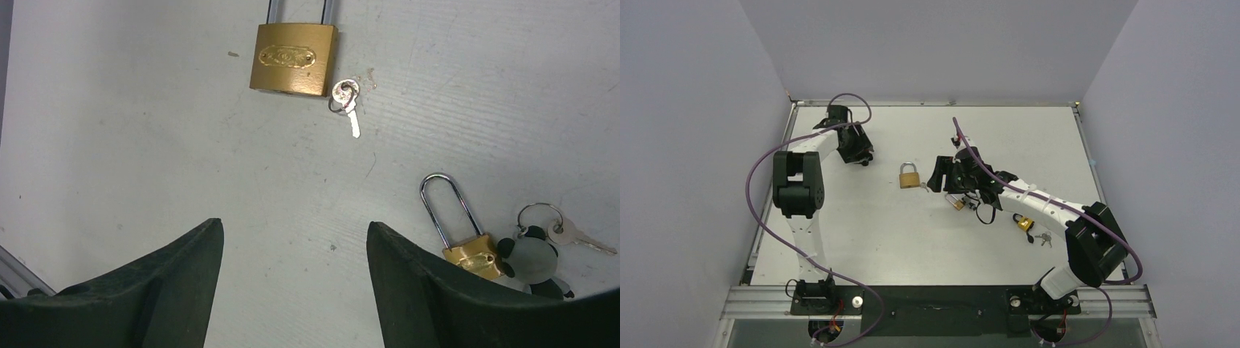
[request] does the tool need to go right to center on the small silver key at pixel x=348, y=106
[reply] Yep
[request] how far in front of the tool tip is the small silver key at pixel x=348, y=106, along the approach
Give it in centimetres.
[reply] 12.5 centimeters from the fingertips.
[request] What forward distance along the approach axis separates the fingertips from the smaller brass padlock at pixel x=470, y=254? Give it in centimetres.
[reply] Still 2.3 centimeters.
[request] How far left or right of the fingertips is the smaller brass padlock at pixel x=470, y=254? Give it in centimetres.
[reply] Close to 10.7 centimeters right.
